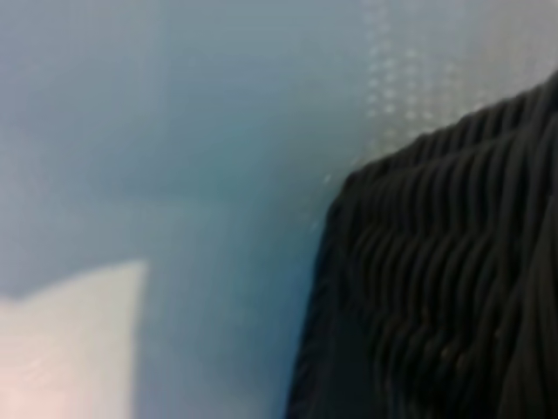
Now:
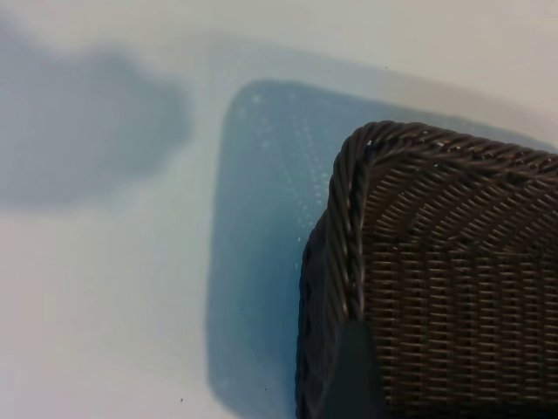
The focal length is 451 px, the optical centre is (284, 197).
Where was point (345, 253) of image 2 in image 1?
moved
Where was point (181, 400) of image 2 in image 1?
out of view
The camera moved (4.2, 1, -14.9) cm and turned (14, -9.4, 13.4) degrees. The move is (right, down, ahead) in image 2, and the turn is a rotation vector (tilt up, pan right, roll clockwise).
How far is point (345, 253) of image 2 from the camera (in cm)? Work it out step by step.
Same point in image 1: it moved, so can't triangulate
Depth by eye ≈ 14.2 cm
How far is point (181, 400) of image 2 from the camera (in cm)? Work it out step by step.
Same point in image 1: out of view, so can't triangulate
Depth by eye ≈ 17.1 cm
